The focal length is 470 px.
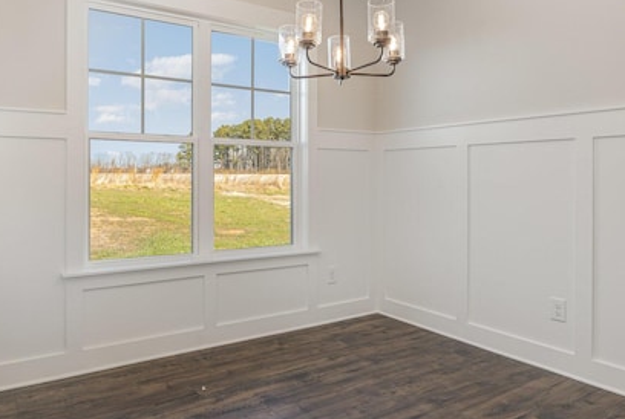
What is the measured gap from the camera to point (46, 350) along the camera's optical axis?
280cm

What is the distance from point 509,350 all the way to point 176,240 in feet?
8.04

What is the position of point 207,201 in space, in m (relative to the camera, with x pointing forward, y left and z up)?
(3.44, 0.78, 0.07)

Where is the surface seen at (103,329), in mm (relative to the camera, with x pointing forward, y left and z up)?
(3006, 1358, -774)

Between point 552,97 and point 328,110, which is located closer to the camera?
point 552,97

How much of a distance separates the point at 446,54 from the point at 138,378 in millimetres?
3221

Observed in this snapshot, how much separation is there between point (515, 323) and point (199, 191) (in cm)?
239

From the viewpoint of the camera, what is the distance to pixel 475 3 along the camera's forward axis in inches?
140

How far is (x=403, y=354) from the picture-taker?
3.45 metres

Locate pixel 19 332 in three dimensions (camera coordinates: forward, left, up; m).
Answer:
(2.70, 1.73, -0.72)

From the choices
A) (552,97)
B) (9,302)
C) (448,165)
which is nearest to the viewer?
(9,302)

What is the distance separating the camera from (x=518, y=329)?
135 inches

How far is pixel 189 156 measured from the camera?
3.40 metres

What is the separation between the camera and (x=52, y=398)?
2.59m

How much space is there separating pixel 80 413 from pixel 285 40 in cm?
220

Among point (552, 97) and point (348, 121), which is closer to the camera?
point (552, 97)

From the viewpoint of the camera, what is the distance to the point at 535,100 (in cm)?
326

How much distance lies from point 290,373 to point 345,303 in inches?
50.0

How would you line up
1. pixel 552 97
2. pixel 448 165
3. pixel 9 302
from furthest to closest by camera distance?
pixel 448 165 > pixel 552 97 > pixel 9 302

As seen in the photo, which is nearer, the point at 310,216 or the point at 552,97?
the point at 552,97

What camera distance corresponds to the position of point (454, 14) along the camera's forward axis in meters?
3.70

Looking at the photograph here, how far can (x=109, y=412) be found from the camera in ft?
8.11

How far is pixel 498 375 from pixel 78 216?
2816mm
